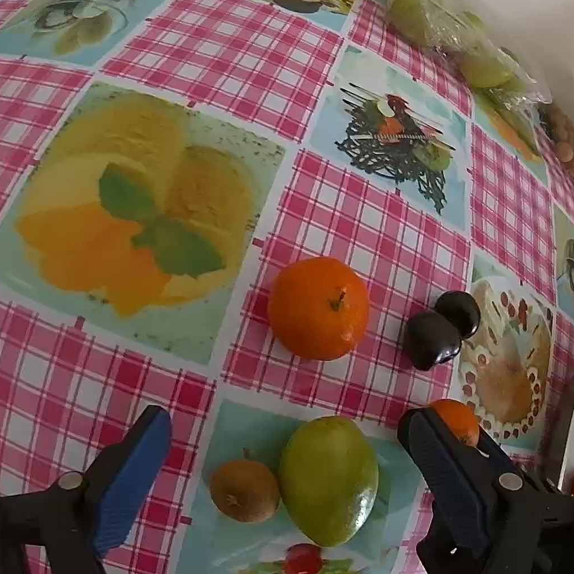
<question>Reading the picture downward from its upper edge, which comes last, the tangerine near (318, 309) or the brown fruit near (243, 485)?</question>
<answer>the brown fruit</answer>
<question>To crop the green fruit near (327, 472) out of the photo while keeping the tangerine near (318, 309), which edge should you trim from: bottom or top?</question>
<answer>bottom</answer>
